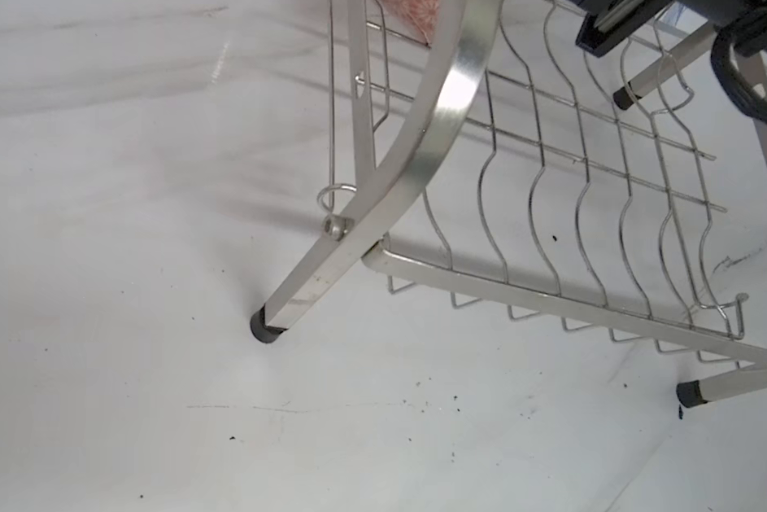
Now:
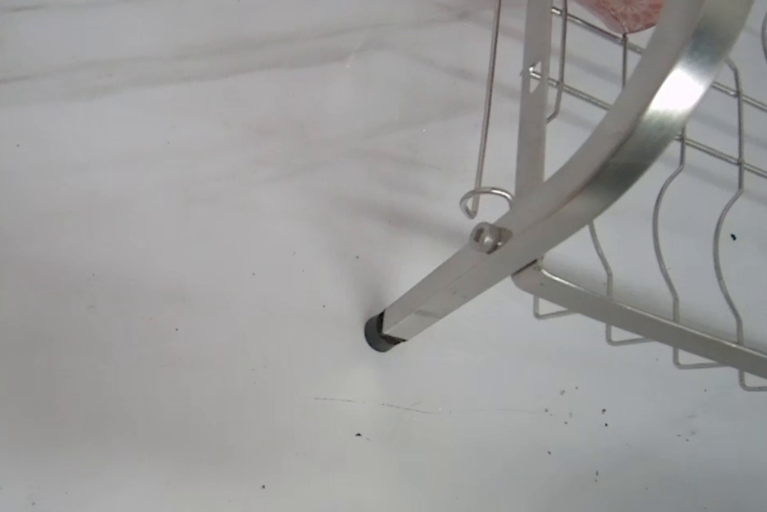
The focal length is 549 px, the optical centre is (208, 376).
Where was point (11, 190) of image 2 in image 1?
out of view
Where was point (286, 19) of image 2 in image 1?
[143, 52]
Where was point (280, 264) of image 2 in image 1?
[147, 281]
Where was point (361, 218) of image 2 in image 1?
[224, 234]
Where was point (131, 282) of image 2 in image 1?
out of view
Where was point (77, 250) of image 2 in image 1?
out of view
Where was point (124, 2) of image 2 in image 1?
out of view
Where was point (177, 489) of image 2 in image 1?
[52, 507]
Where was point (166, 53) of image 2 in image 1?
[24, 83]
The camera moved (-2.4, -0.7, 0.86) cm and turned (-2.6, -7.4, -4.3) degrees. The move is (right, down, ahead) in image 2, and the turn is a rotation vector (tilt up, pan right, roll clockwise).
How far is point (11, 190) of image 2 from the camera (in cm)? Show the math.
Match in image 1: out of view, so can't triangulate
Estimated depth ≈ 22.5 cm
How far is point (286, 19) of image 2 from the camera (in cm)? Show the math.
Match in image 1: (143, 52)
Lens distortion: small, but non-square pixels can throw off triangulation
Estimated depth ≈ 27.3 cm
